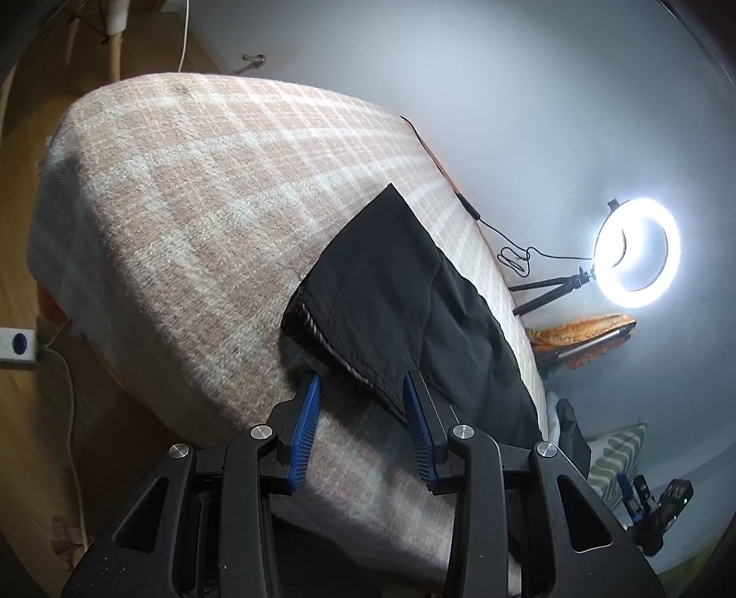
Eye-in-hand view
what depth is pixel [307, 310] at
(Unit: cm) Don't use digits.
thirteen centimetres
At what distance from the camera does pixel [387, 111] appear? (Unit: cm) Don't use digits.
forty-four centimetres
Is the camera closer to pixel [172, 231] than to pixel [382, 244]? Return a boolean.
true
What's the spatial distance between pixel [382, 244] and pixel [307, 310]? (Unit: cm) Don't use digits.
ten centimetres
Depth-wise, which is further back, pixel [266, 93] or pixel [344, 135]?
pixel [344, 135]
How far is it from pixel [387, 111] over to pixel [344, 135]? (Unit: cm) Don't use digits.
twenty-eight centimetres
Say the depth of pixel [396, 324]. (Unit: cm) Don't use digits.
eighteen centimetres
